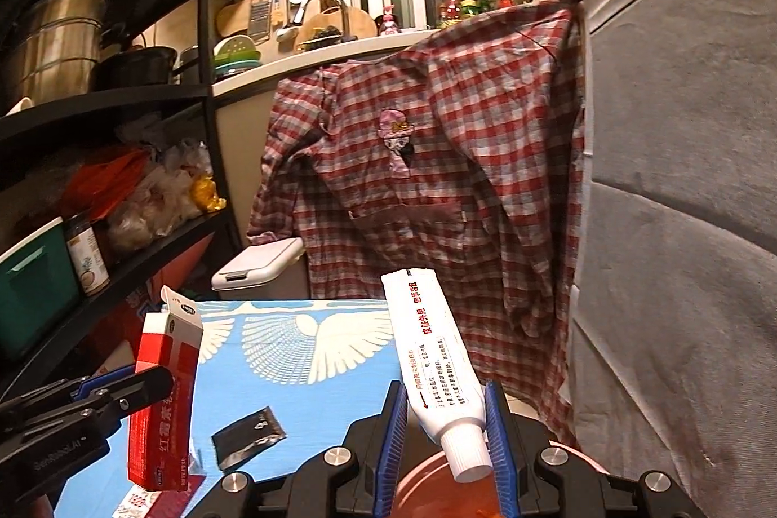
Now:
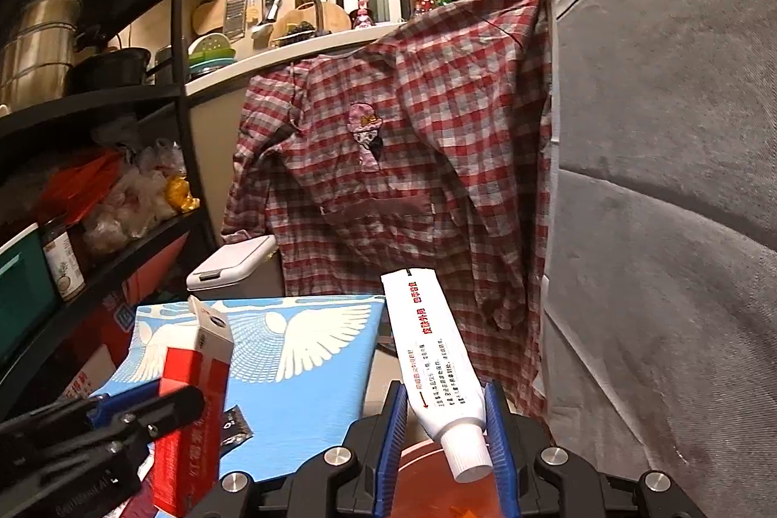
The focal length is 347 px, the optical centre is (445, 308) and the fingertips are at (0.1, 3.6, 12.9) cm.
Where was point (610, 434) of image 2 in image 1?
[637, 440]
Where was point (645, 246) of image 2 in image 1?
[679, 261]
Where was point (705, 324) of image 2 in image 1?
[734, 335]
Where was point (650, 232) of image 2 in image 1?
[684, 247]
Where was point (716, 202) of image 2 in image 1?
[748, 222]
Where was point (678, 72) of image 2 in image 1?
[714, 97]
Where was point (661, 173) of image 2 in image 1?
[695, 192]
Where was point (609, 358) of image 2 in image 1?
[639, 367]
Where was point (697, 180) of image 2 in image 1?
[730, 200]
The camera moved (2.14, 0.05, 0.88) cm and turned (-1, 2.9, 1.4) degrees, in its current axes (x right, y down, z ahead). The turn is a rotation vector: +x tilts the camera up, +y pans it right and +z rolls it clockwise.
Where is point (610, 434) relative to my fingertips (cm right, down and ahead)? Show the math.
Same point in image 1: (637, 440)
Lens distortion: too large to triangulate
Estimated depth ≈ 29.0 cm
Right of the camera ≈ 15.9 cm
Down from the camera ≈ 12.1 cm
Offset = (right, down, depth) - fingertips = (15.9, 12.1, 29.0) - (0.1, 3.6, 12.9) = (15.8, 8.5, 16.1) cm
Is that point where the fingertips would close? no
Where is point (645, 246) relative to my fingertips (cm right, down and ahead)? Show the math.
Same point in image 1: (679, 261)
Lens distortion: too large to triangulate
Estimated depth ≈ 22.4 cm
Right of the camera ≈ 14.9 cm
Down from the camera ≈ -4.6 cm
Offset = (right, down, depth) - fingertips = (14.9, -4.6, 22.4) - (0.1, 3.6, 12.9) = (14.8, -8.2, 9.5) cm
Is that point where the fingertips would close? no
